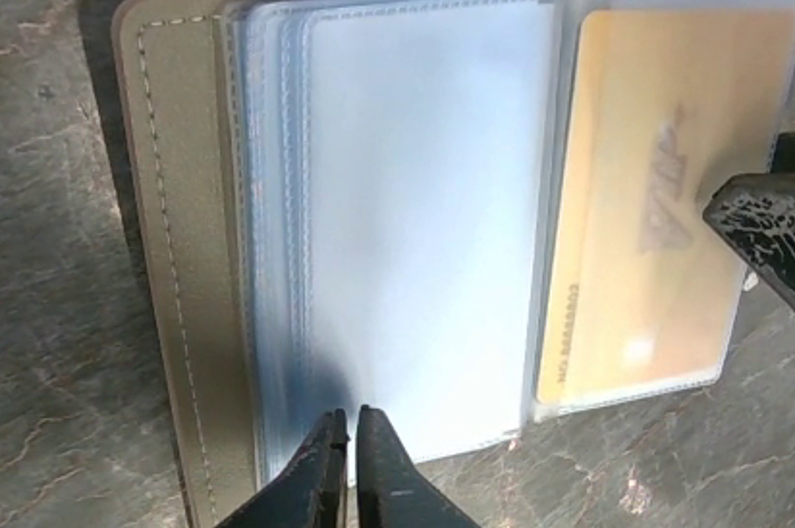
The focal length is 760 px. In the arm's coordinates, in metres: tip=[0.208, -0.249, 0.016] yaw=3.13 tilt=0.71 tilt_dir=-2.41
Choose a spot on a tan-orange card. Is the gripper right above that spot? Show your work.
Tan-orange card: at (680, 89)
Spot straight below the gripper: (323, 413)
Gap right in the picture ≈ 0.077 m
Gap up in the picture ≈ 0.062 m
Picture right, in the arm's axes = (cos(yaw), sin(yaw)) = (cos(3.13), sin(3.13)) = (-1.000, 0.012)
Picture up, in the arm's axes = (-sin(yaw), cos(yaw)) = (-0.012, -1.000)
Move = gap right × picture right + gap up × picture up = 0.077 × (-1.000, 0.012) + 0.062 × (-0.012, -1.000) = (-0.078, -0.061) m
Target = tip + move = (0.208, -0.249) + (-0.078, -0.061) = (0.130, -0.310) m
Distance to move = √((-0.078)² + (-0.061)²) = 0.099 m
Lined up (within 0.02 m)? 0.099 ≥ 0.02, so no
